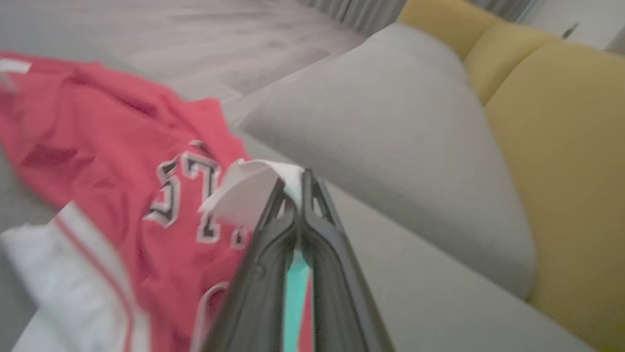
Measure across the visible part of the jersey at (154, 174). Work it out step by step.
Actual size ≈ 15.7 cm
Opposite edges: (60, 210), (241, 143)
Size in the image = √((241 - 60)² + (210 - 143)²) = 193 px
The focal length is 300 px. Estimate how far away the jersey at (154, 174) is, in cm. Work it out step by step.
Depth = focal length · actual size / size in the image = 300 · 15.7 / 193 = 24.4 cm
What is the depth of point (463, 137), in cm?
69.8
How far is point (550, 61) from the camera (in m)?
0.960
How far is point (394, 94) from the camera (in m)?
0.746
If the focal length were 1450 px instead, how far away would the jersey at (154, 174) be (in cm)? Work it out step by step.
Depth = focal length · actual size / size in the image = 1450 · 15.7 / 193 = 118.0 cm
